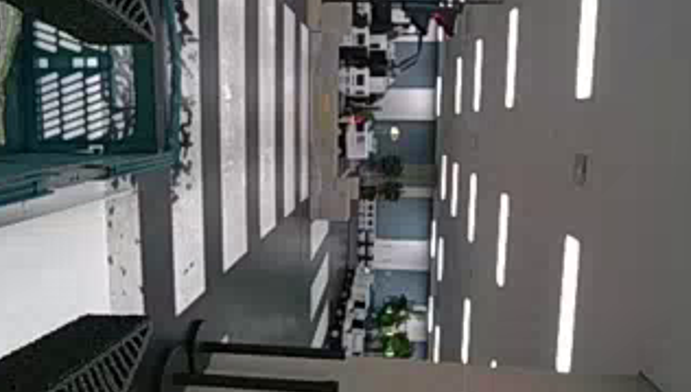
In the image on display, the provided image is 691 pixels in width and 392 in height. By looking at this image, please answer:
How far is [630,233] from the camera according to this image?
314.0 centimetres

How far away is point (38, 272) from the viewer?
49.7 cm

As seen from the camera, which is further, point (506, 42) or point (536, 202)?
point (506, 42)

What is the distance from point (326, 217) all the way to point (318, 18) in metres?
2.748

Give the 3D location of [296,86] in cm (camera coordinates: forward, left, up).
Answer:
(544.7, 57.3, 127.1)

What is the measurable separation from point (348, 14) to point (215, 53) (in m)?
4.085

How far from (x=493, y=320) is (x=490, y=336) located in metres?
0.248

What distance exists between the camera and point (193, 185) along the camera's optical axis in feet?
8.799

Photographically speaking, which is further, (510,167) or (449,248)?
(449,248)

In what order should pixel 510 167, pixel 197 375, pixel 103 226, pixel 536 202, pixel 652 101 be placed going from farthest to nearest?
pixel 510 167, pixel 536 202, pixel 652 101, pixel 197 375, pixel 103 226

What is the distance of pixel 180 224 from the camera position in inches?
99.62

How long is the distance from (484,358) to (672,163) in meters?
5.383

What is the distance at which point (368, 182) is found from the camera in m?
13.946

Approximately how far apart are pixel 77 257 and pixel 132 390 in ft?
6.101

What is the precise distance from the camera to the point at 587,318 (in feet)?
12.341

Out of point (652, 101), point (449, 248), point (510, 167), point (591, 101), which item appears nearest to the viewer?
point (652, 101)

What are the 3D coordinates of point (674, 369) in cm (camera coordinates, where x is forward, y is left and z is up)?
(266.0, -179.5, -94.3)

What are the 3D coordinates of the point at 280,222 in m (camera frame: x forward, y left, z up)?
(4.958, 0.677, -0.271)

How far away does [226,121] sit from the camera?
125.28 inches

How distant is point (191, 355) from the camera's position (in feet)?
8.866

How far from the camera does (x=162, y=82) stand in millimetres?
469

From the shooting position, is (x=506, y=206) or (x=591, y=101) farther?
(x=506, y=206)

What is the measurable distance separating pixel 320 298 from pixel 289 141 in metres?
3.628
